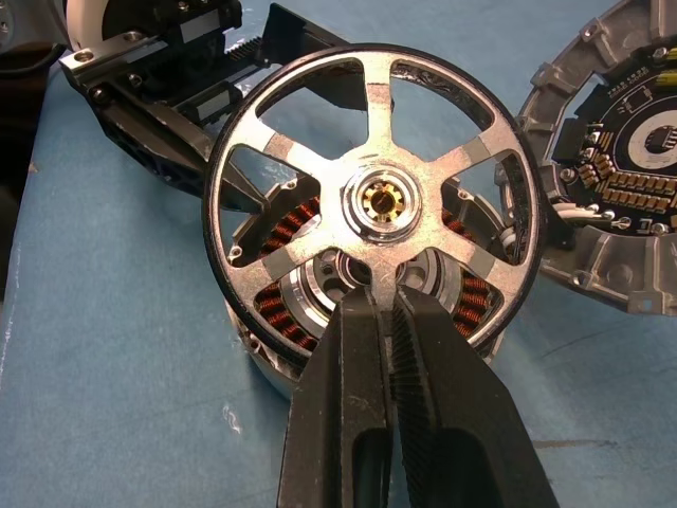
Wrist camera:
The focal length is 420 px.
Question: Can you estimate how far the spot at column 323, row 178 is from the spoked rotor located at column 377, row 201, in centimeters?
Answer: About 1.3 cm.

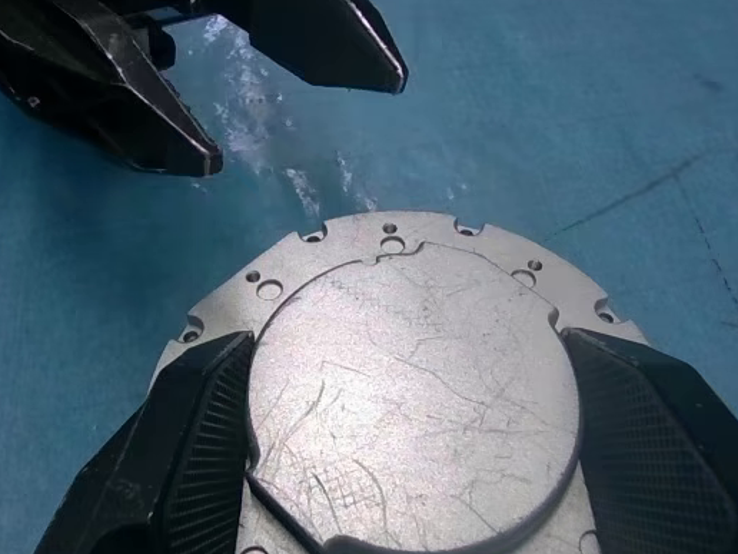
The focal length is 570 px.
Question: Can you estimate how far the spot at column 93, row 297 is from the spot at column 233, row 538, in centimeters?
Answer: About 11.7 cm.

